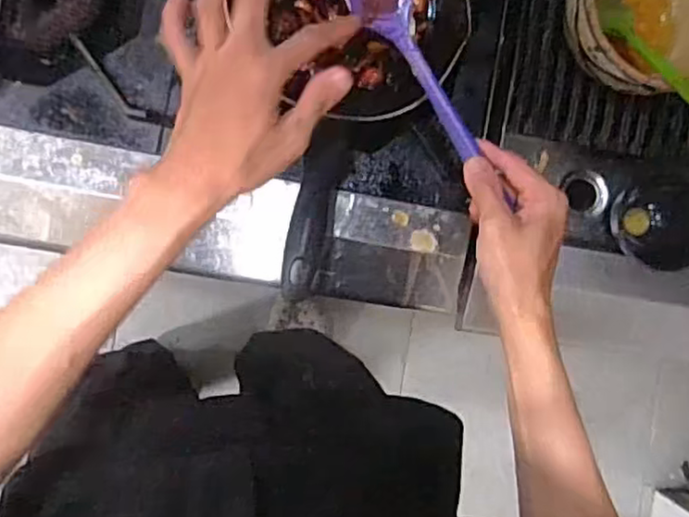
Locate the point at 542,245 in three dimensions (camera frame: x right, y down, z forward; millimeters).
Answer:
(136, -9, 457)

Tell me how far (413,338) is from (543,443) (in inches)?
42.83

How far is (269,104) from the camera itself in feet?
1.45

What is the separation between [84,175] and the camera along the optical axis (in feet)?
2.15

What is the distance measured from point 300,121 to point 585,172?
372 millimetres

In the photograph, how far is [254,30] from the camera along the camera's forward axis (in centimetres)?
43.9

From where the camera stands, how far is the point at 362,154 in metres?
0.66

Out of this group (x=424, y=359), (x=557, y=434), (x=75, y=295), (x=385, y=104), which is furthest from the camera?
(x=424, y=359)

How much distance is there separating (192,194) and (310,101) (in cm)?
9.8

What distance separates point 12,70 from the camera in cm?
64.3

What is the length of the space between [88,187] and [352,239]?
0.25 m

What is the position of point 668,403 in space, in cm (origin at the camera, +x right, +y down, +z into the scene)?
(81.6, 36.7, 165.4)

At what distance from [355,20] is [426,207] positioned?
9.36 inches

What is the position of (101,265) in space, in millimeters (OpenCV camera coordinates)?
(-140, 4, 413)

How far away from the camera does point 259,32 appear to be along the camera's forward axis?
0.44 meters

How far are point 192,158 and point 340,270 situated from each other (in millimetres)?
267

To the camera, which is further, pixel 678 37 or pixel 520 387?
pixel 678 37

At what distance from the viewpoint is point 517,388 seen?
18.47 inches

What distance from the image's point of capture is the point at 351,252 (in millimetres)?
673

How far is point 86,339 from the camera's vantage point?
0.41 m

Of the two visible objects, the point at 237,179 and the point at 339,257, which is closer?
the point at 237,179

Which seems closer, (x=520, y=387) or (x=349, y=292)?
(x=520, y=387)

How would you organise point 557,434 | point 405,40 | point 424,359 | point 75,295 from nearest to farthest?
point 75,295 < point 557,434 < point 405,40 < point 424,359
